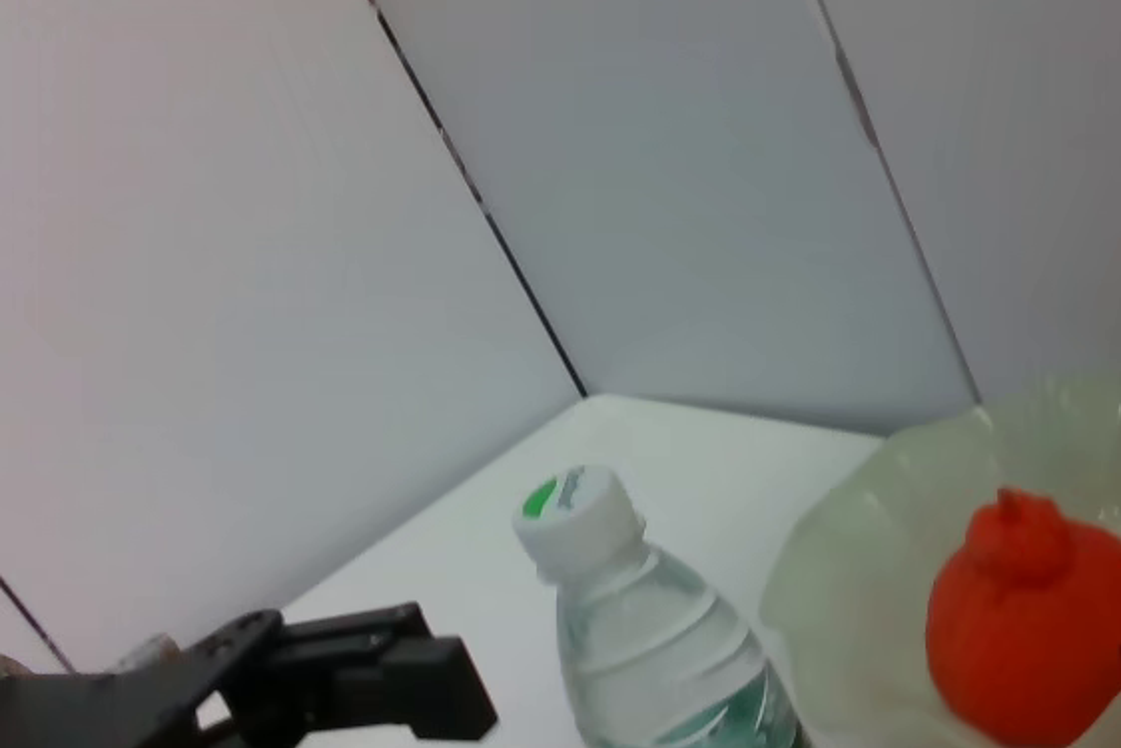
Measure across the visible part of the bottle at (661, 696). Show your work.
Actual size ≈ 5.8 cm
Edge pixels: (583, 738), (761, 645)
Size in the image = sqrt((761 - 583)^2 + (738 - 645)^2) = 201 px
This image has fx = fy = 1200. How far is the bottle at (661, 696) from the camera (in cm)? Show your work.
Distance = focal length * actual size / size in the image = 1200 * 5.8 / 201 = 34.6 cm
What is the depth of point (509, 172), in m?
0.842
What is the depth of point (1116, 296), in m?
0.500
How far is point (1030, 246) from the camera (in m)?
0.522
